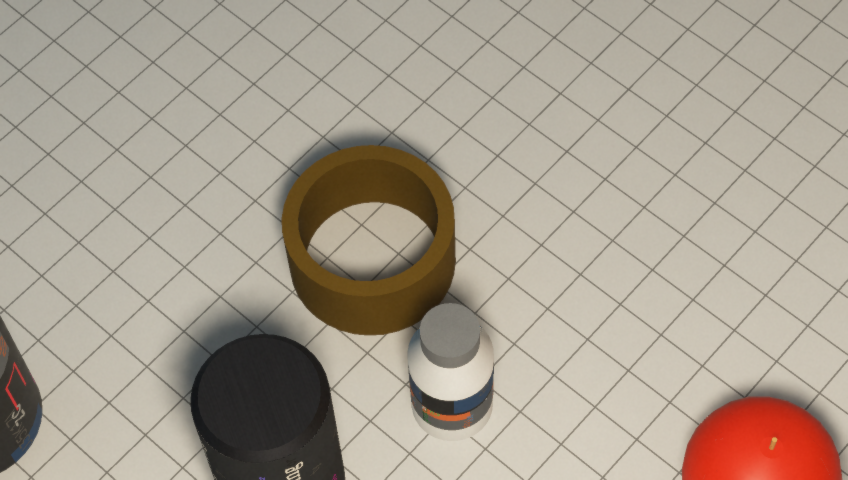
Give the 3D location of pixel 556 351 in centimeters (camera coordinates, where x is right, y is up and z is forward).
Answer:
(7.3, -6.1, 98.6)

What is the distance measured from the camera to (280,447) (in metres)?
0.83

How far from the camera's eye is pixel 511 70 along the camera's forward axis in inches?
42.36

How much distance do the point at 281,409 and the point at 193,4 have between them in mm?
355

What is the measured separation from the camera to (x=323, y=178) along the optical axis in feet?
3.25

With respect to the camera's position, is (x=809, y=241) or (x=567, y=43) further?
(x=567, y=43)

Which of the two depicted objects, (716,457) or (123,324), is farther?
(123,324)

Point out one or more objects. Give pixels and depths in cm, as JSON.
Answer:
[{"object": "bottle", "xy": [451, 373], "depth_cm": 90.0}]

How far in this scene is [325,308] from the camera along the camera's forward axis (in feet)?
3.21

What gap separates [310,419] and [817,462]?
0.820 feet

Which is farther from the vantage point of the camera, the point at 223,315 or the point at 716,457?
the point at 223,315

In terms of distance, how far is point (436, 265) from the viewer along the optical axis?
0.96 meters

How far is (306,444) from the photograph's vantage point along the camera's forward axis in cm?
83.8

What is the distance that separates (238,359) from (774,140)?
36.9 cm

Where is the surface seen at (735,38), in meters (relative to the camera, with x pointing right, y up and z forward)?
(0.188, 0.121, 1.083)

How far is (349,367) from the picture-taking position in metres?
0.98

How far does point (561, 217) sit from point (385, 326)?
123mm

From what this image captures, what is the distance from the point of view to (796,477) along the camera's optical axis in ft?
2.86
